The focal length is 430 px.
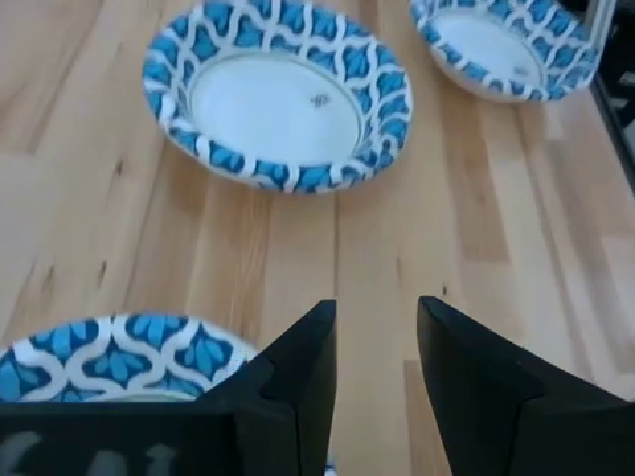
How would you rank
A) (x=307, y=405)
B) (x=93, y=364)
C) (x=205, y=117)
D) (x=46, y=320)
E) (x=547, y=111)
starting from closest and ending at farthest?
1. (x=307, y=405)
2. (x=93, y=364)
3. (x=46, y=320)
4. (x=205, y=117)
5. (x=547, y=111)

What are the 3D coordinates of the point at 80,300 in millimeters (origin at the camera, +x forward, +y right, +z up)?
(242, -131, -35)

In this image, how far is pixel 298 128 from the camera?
0.320 m

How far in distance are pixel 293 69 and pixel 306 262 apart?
0.170m

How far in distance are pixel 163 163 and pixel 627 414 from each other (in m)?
0.298

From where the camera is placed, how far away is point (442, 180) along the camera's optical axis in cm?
33.5

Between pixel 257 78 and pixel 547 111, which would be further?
pixel 547 111

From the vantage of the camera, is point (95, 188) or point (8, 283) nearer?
point (8, 283)

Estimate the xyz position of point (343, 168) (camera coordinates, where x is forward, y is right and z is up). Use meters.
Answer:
(0.258, 0.016, 0.042)

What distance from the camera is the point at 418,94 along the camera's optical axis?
0.381 metres

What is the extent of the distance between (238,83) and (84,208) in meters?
0.141

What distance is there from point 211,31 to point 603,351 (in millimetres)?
362

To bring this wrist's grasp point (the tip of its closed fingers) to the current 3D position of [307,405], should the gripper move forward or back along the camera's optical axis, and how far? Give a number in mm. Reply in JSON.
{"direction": "back", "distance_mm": 46}

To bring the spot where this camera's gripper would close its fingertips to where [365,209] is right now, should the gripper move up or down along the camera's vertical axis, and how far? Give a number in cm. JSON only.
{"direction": "up", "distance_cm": 4.1}

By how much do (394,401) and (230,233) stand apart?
14.4 cm

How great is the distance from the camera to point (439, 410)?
8.8 centimetres

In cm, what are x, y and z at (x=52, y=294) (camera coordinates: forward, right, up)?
(24.1, -14.6, -3.1)

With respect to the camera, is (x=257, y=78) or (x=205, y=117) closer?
(x=205, y=117)

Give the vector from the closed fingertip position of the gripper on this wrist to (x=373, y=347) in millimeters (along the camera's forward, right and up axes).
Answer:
(149, 19, -46)

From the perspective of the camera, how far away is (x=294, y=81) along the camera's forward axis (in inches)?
13.56

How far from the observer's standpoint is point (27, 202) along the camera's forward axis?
0.869 feet

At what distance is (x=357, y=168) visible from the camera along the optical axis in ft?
0.853

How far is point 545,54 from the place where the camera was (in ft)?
1.398

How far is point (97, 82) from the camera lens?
1.054 feet

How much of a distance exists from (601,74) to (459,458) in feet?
2.208

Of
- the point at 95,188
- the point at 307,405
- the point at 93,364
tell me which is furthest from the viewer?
the point at 95,188

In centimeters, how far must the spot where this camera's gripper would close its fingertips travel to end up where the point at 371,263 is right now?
17.9
